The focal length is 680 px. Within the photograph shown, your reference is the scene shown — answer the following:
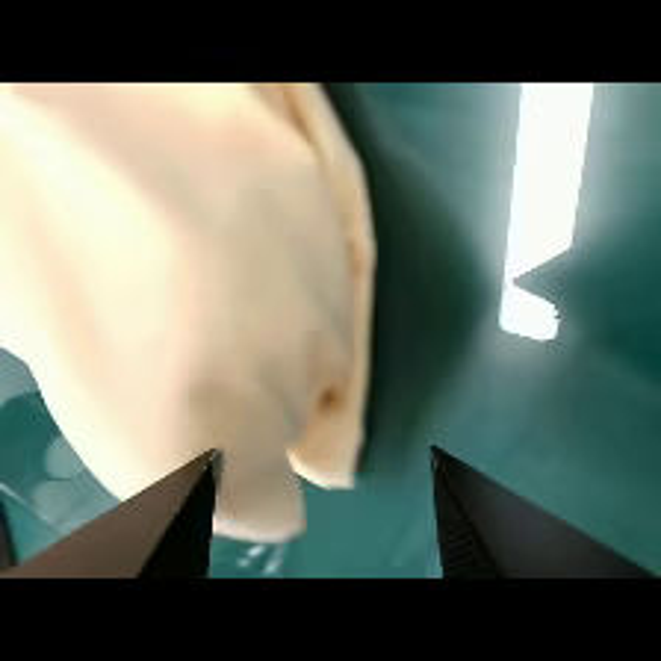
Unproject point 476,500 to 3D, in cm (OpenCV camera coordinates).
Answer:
(3.9, 2.8, 14.1)

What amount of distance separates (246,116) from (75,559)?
11.3 centimetres

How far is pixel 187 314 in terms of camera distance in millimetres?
166

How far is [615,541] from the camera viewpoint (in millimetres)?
185

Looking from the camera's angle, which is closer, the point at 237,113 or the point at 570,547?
the point at 570,547

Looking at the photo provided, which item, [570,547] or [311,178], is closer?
[570,547]

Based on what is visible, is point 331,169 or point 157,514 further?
point 331,169

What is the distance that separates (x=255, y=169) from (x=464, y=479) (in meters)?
0.090

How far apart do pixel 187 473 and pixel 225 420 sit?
0.027 m

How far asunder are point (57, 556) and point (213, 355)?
7.0 cm

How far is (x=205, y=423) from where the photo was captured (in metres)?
0.170

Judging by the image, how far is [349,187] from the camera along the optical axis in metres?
0.178

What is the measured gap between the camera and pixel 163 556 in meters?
0.124

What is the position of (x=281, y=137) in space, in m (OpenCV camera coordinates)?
(-0.001, -0.058, 0.171)

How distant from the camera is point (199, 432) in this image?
170 mm

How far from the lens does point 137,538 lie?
0.381 ft

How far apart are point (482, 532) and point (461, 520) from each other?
0.012 m

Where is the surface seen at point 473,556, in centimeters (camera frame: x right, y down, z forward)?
(3.9, 4.0, 14.2)

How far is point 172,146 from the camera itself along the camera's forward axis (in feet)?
0.544

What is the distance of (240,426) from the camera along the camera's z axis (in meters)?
0.174
